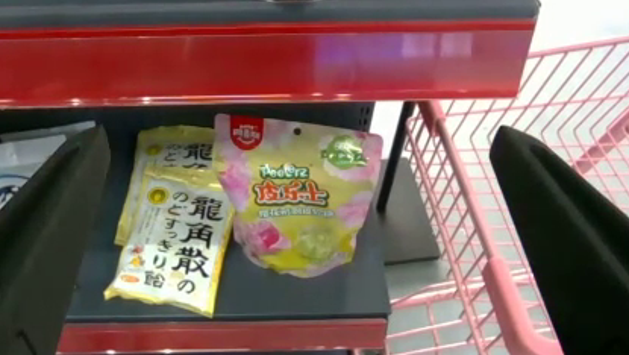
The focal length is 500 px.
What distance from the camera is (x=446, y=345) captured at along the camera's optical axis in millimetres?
1090

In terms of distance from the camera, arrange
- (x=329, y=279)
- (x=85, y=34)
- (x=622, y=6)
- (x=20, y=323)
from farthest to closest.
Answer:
(x=622, y=6), (x=329, y=279), (x=85, y=34), (x=20, y=323)

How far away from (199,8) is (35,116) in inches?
20.88

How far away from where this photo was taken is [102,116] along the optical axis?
0.686m

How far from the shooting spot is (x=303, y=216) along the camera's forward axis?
557 millimetres

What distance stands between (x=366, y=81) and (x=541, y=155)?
0.172 metres

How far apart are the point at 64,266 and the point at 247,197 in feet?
1.481

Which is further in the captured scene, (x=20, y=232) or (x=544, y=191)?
(x=544, y=191)

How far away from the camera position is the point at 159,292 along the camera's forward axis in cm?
56.8

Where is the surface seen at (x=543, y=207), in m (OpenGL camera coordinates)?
(0.047, -0.006, -0.109)

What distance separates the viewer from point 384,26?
0.847 feet

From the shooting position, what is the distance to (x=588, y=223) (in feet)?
0.330

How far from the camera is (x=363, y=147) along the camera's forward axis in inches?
20.76

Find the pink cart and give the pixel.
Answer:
(625, 191)

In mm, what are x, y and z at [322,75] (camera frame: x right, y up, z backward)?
(4, 57, -275)

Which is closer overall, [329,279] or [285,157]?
[285,157]

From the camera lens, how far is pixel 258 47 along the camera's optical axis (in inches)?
10.25

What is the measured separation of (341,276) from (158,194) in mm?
260
